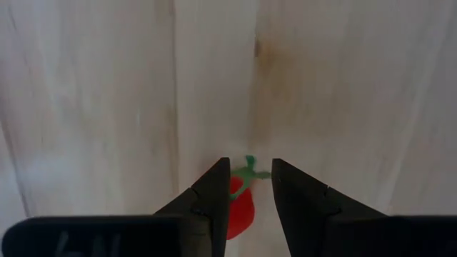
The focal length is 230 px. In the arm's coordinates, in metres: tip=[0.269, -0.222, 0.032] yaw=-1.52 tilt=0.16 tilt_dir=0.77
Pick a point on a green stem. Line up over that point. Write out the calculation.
Green stem: pixel (251, 171)
Spot straight below the gripper: (252, 145)
Error right in the image ≈ 0.000 m
Error up in the image ≈ -0.019 m
Image right, in the arm's axes = (cos(yaw), sin(yaw)) = (cos(-1.52), sin(-1.52)) = (0.051, -0.999)
Image up, in the arm's axes = (-sin(yaw), cos(yaw)) = (0.999, 0.051)
Move = error right · image right + error up · image up = 0.000 · (0.051, -0.999) + (-0.019) · (0.999, 0.051) = (-0.019, -0.001) m
Goal = tip + move = (0.269, -0.222) + (-0.019, -0.001) = (0.250, -0.223) m
Distance to move = √((-0.019)² + (-0.001)²) = 0.019 m
Lined up before moving (within 0.02 m)? 0.019 < 0.02, so yes
